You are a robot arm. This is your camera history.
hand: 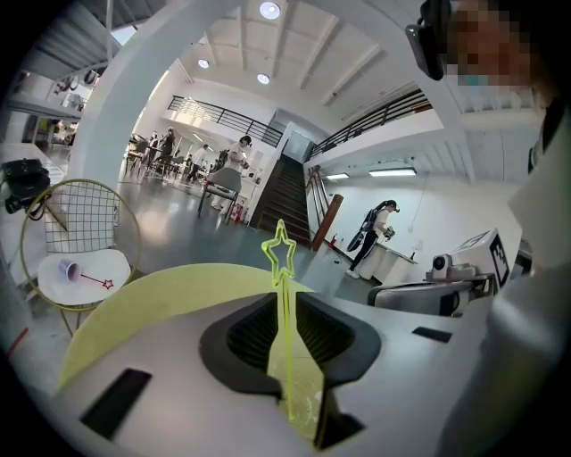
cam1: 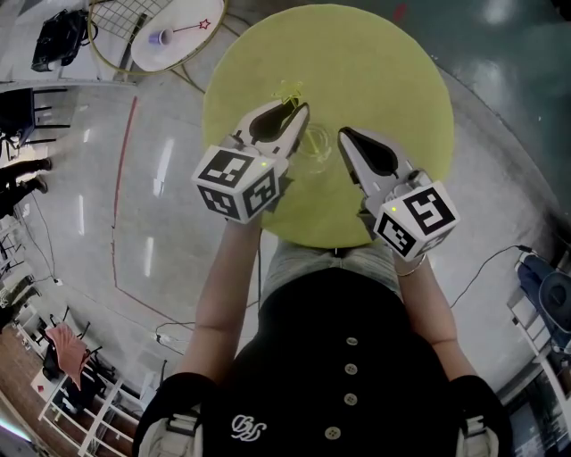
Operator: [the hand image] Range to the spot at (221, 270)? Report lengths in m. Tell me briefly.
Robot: Depth: 0.32m.
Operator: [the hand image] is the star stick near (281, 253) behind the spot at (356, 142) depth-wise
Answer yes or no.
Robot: No
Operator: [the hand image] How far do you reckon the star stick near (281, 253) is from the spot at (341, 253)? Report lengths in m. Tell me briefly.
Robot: Approximately 2.33m.
